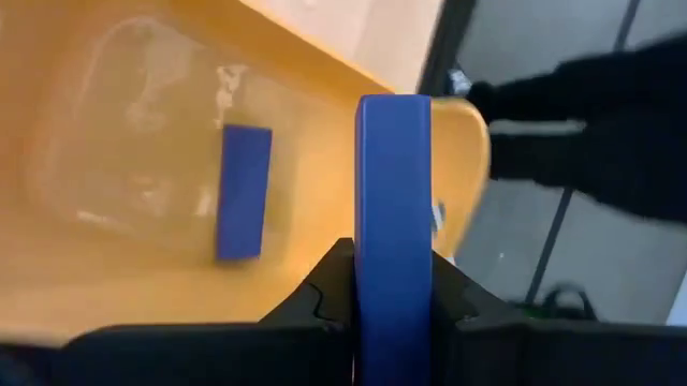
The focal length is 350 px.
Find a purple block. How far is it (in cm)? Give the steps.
Location: (394, 214)
Endpoints: (354, 240), (430, 240)
Apparent size = 430 - 354 = 76 px
True size ≈ 1.6 cm
Depth = focal length * true size / apparent size = 350 * 1.6 / 76 = 7.4 cm
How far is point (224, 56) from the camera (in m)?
0.19
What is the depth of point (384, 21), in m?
0.23
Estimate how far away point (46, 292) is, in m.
0.13
